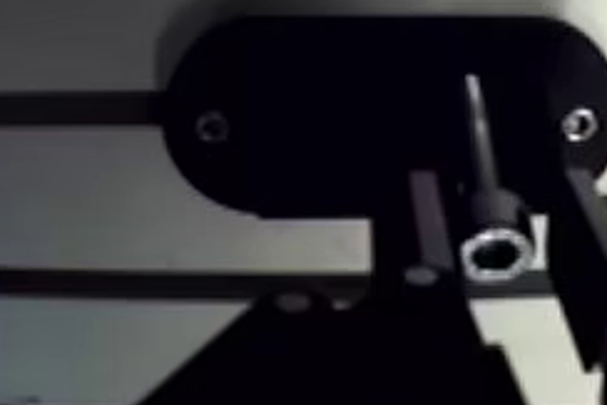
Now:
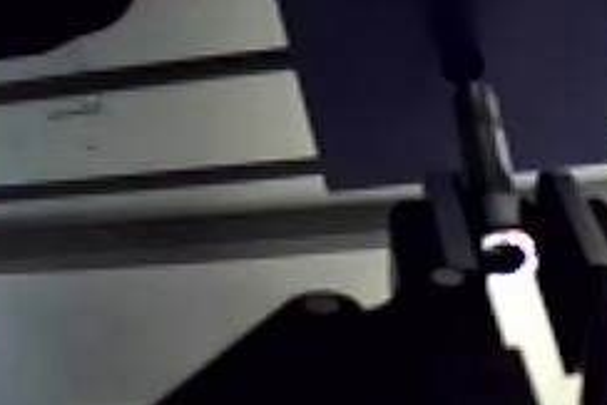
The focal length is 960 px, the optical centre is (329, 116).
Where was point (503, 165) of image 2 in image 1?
moved
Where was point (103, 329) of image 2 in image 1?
out of view
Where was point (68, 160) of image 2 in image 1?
hidden
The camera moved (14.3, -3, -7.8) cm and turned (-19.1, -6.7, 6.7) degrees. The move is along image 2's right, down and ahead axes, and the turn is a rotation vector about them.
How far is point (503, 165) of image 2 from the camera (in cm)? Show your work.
In image 1: it moved, so can't triangulate
Depth ≈ 18.1 cm
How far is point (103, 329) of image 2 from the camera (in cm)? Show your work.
In image 1: out of view, so can't triangulate
Depth ≈ 39.6 cm
